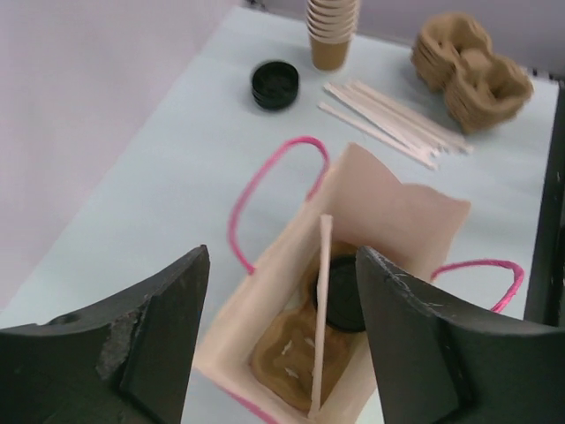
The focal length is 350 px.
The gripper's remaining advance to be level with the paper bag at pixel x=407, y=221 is twelve centimetres.
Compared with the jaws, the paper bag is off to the right.
